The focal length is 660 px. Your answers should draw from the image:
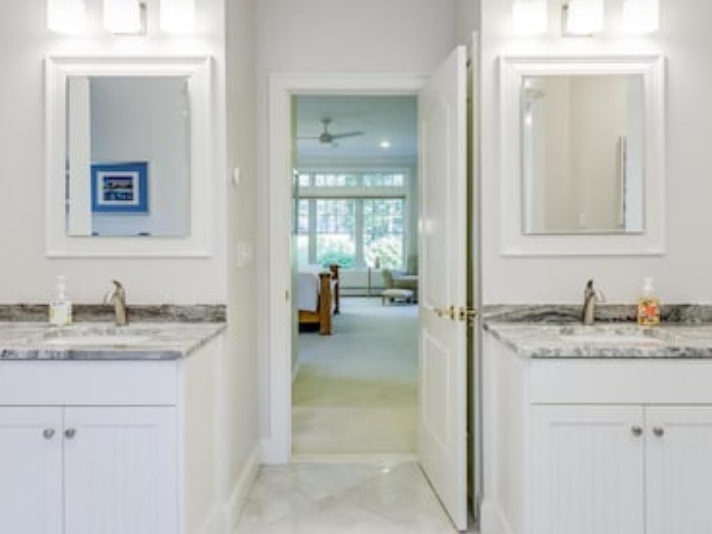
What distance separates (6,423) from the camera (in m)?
2.15

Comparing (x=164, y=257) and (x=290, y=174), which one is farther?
(x=290, y=174)

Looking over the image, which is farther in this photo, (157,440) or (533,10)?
(533,10)

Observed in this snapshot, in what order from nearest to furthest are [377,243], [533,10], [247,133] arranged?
[533,10] → [247,133] → [377,243]

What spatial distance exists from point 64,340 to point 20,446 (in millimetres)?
386

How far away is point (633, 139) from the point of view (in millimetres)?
2716

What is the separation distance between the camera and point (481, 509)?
9.29 feet

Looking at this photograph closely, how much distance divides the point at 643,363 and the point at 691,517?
1.71 ft

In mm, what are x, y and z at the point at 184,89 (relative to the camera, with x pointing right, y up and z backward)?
(-705, 731, -2702)

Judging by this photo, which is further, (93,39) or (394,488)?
(394,488)

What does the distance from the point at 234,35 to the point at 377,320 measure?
22.1 feet

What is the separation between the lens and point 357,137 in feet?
33.2

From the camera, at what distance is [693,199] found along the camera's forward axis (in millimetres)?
2723

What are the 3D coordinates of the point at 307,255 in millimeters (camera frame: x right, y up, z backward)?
(-930, 235, -12805)

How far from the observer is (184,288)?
2.74 m

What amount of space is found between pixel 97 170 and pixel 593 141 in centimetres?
205

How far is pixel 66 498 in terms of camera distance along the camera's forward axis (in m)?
2.16

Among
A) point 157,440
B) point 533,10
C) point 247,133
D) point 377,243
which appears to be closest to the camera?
point 157,440

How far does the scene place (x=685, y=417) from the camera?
2171mm

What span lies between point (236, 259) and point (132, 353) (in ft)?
2.95

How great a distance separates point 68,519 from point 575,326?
194cm

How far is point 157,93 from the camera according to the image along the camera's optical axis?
2711 mm

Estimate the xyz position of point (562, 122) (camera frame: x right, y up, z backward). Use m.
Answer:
(0.85, 0.60, -2.71)
